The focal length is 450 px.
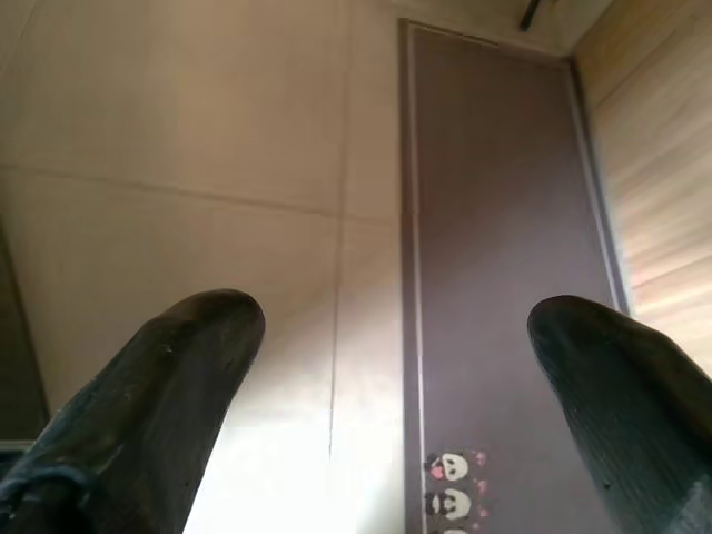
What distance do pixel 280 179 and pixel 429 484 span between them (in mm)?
559

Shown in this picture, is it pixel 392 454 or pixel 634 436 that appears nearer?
pixel 634 436

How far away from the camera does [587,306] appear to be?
0.084 meters

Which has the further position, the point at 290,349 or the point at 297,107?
the point at 297,107

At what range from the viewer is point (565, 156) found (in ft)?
3.240

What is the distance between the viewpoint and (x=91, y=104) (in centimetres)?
80.7

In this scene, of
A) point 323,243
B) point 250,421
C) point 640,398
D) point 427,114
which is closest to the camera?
point 640,398

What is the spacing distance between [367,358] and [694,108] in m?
0.735

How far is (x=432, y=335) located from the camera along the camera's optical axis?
766 millimetres

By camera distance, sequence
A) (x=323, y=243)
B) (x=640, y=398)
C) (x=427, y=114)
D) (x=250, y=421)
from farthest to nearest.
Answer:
(x=427, y=114) > (x=323, y=243) > (x=250, y=421) > (x=640, y=398)

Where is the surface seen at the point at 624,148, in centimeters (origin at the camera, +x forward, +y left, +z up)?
(94.0, -56.2, 24.3)

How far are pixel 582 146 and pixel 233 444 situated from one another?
944 mm

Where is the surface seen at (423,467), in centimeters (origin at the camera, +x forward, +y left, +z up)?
(67.4, -9.8, -30.8)

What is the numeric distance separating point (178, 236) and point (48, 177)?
0.864 feet

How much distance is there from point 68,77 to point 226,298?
945mm

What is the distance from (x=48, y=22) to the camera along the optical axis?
0.825m

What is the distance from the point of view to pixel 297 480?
25.05 inches

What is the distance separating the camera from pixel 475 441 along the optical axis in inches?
27.75

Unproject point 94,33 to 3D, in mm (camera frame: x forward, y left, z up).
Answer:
(832, 496, 431)

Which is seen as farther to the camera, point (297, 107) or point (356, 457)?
point (297, 107)

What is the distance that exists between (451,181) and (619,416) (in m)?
0.845

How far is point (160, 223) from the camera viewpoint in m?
0.784

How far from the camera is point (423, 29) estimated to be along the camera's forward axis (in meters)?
1.018
